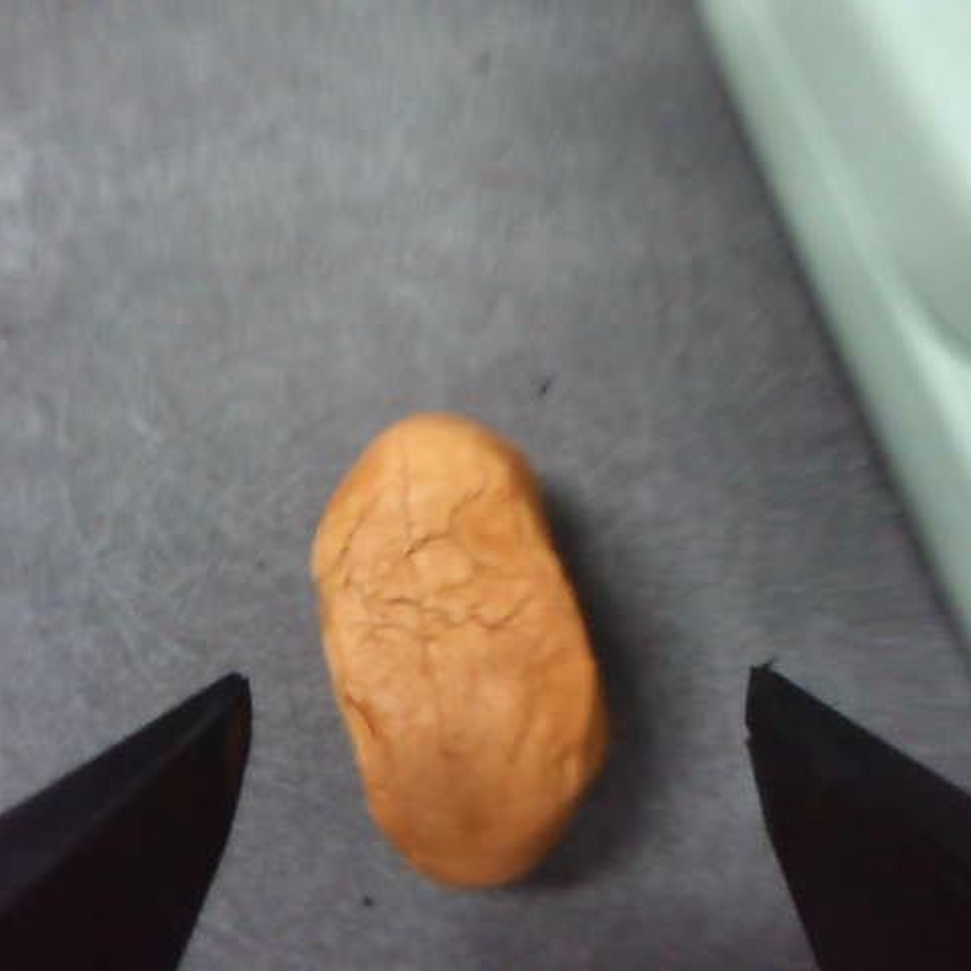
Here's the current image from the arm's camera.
Question: How far does the TCP still need to travel forward to reach the level of the potato at x=458, y=644? No need to be exact.
Answer: 4cm

